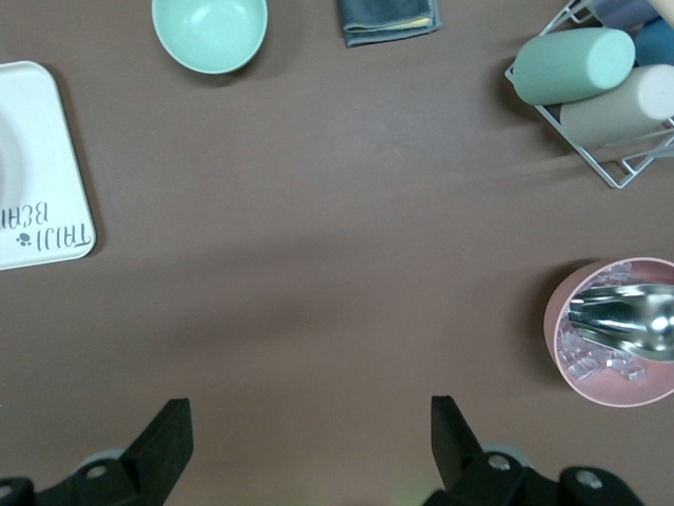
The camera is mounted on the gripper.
What's nearer the camera in this picture, the spot at pixel (510, 490) or the spot at pixel (358, 378)?
(a) the spot at pixel (358, 378)
(b) the spot at pixel (510, 490)
b
what is distance of the spot at pixel (510, 155) to the camera
(a) 55.5 cm
(b) 36.1 cm
a
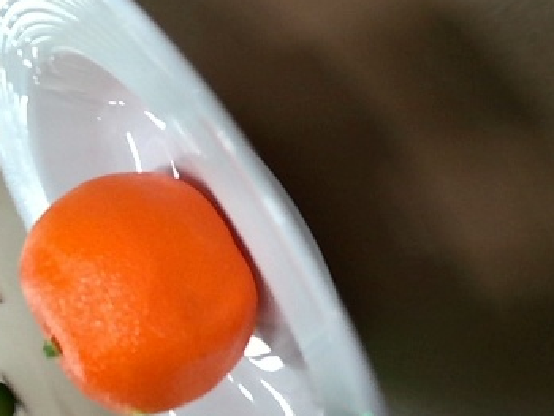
What's nearer the camera in this picture, the spot at pixel (510, 233) or the spot at pixel (49, 152)?
(a) the spot at pixel (510, 233)
(b) the spot at pixel (49, 152)
a
what is distance of the spot at pixel (420, 230) to the camera
(a) 25.7 cm
(b) 14.3 cm
b
